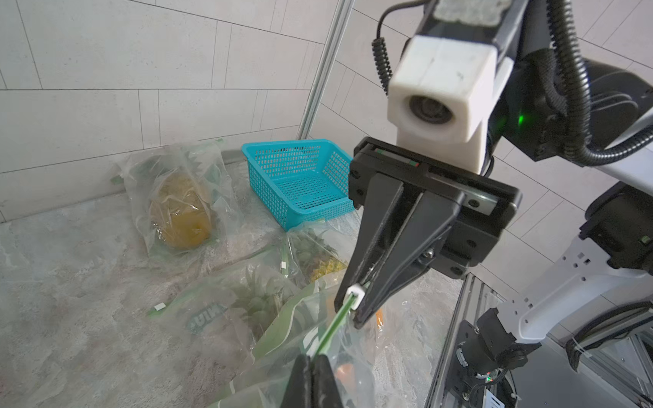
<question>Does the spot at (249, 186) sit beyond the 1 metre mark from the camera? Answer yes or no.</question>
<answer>No</answer>
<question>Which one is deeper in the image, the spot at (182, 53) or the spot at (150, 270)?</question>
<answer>The spot at (182, 53)</answer>
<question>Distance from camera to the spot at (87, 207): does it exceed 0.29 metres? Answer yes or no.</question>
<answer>Yes</answer>
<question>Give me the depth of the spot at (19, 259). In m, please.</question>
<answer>0.361 metres</answer>
